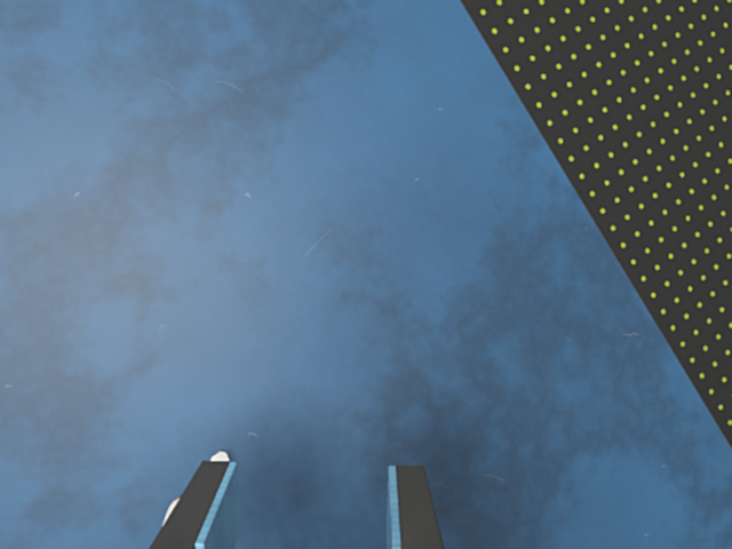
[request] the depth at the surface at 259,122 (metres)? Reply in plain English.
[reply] The camera sees the surface at 259,122 at a depth of 0.196 m.
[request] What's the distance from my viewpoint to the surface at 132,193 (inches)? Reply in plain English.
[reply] In this image, the depth of the surface at 132,193 is roughly 7.3 in.
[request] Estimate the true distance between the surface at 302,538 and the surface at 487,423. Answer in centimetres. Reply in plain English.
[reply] The real-world distance between the surface at 302,538 and the surface at 487,423 is approximately 9.6 cm.
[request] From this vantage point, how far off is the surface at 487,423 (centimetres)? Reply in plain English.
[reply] The surface at 487,423 lies at roughly 21.5 cm from the camera.
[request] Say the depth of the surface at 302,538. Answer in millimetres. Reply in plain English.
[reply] Relative to the camera, the surface at 302,538 sits at a depth of 196 mm.
